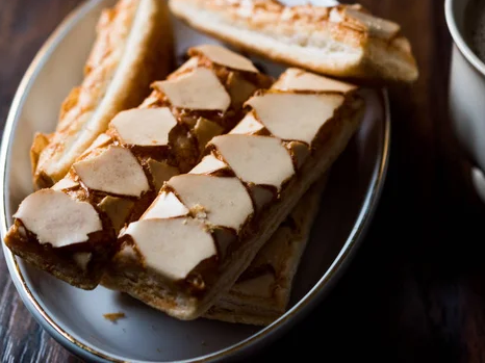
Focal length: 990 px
Find the depth of the glazed pastry @ [132, 165]. Use mm.
=> Along the camera's viewing axis, the glazed pastry @ [132, 165] is 304 mm out.
